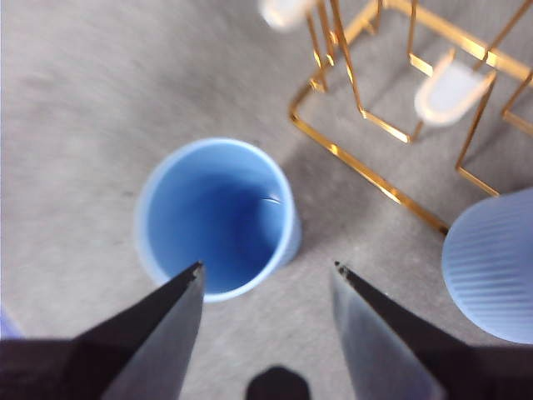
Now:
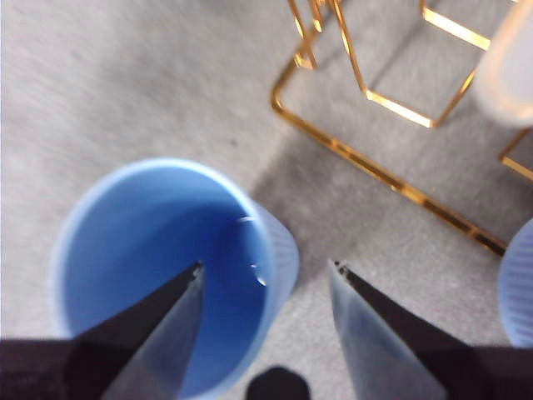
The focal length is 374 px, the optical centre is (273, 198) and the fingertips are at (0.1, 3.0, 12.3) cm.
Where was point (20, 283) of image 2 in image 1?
[71, 242]
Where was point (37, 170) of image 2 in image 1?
[95, 151]
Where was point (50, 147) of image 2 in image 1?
[108, 134]
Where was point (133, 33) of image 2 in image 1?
[185, 51]
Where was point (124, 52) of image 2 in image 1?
[177, 65]
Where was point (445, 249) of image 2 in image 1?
[412, 233]
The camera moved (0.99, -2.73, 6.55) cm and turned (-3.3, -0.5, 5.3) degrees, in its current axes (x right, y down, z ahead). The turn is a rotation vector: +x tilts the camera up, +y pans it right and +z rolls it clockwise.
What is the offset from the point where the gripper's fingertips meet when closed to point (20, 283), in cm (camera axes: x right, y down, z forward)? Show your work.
Same point in image 1: (71, 242)
Lens distortion: small
Without the rotation = (71, 242) rotated by (3.3, 0.5, -5.3) degrees = (80, 238)
Parallax in x = 80 − 20 = 60 px
Pixels from centre = 80 − 273 = -193 px
Depth = (focal length × move right − pixels from centre × move ahead) / parallax = (374 × 0.99 − (-193) × 6.55) / 60 = (370.26 − (-1264.15)) / 60 = 1634.41 / 60 = 27.2 cm
Right of the camera ≈ -18.2 cm
Down from the camera ≈ 6.1 cm
Offset = (right, down, depth) − fingertips = (-18.2, 6.1, 27.2) − (0.1, 3.0, 12.3) = (-18.3, 3.1, 14.9) cm
Between the fingers? no
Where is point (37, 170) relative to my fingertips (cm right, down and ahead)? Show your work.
Same point in image 1: (95, 151)
Lens distortion: small
Without the rotation = (95, 151) rotated by (3.3, 0.5, -5.3) degrees = (93, 146)
Parallax in x = 93 − 37 = 56 px
Pixels from centre = 93 − 273 = -180 px
Depth = (focal length × move right − pixels from centre × move ahead) / parallax = (374 × 0.99 − (-180) × 6.55) / 56 = (370.26 − (-1179)) / 56 = 1549.26 / 56 = 27.7 cm
Right of the camera ≈ -17.3 cm
Down from the camera ≈ -2.1 cm
Offset = (right, down, depth) − fingertips = (-17.3, -2.1, 27.7) − (0.1, 3.0, 12.3) = (-17.4, -5.1, 15.4) cm
Between the fingers? no
